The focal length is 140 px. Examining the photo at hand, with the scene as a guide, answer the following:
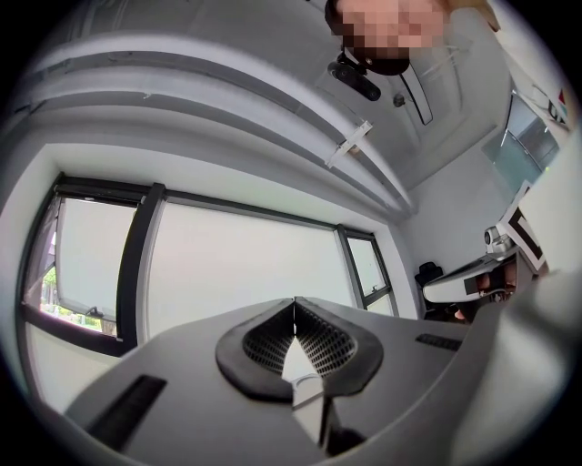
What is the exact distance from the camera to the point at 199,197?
788mm

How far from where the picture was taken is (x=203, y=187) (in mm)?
744

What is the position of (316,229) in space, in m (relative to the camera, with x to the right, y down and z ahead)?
(0.244, -0.018, 1.381)

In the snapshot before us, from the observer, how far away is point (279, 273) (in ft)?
3.064

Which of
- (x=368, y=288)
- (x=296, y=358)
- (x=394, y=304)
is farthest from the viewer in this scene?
(x=394, y=304)

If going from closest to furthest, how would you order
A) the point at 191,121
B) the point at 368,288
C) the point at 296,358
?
the point at 191,121
the point at 296,358
the point at 368,288

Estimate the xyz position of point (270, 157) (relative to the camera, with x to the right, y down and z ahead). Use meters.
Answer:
(-0.154, -0.535, 0.906)

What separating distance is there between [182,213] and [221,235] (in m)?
0.291

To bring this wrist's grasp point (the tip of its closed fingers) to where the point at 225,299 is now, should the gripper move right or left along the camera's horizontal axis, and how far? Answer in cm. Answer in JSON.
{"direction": "left", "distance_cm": 37.3}

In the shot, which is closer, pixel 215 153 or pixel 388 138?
pixel 215 153

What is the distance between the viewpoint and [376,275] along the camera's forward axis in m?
1.657

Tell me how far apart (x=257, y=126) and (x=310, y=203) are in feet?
2.154

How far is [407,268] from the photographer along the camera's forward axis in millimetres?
1712

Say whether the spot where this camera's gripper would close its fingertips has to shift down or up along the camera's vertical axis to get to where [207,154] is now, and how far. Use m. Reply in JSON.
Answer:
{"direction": "up", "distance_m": 0.471}

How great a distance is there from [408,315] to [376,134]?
2927mm

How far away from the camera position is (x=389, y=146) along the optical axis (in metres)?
2.139

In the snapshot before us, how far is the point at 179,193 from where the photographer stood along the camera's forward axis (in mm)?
715

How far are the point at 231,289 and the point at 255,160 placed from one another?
31.60 inches

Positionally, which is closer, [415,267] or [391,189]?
[415,267]

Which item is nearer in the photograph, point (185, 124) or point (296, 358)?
point (185, 124)

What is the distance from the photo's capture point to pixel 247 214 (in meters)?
0.988

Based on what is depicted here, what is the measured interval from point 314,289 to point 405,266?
1.620 metres

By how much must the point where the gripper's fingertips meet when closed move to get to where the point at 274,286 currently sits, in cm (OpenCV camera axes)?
(-12.6, 30.9, 75.8)

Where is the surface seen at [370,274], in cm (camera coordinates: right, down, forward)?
(99.9, 54.7, 156.7)

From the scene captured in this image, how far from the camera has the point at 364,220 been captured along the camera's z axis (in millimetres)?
1534

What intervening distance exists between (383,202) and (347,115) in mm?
1374

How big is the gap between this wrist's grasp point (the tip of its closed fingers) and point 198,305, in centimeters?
75.2
